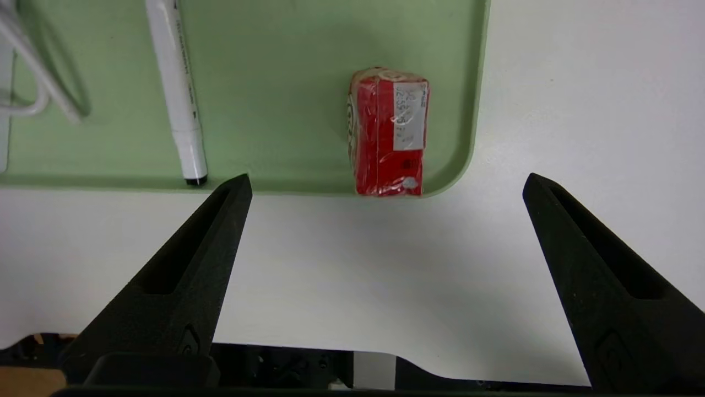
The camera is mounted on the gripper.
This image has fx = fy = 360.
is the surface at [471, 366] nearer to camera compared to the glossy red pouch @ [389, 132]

no

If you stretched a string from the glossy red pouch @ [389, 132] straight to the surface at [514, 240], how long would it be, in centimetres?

15.8 centimetres

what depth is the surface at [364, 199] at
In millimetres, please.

248 millimetres

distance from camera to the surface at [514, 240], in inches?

9.8 inches

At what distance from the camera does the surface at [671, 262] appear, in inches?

9.6 inches

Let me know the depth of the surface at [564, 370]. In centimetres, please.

28.5 centimetres

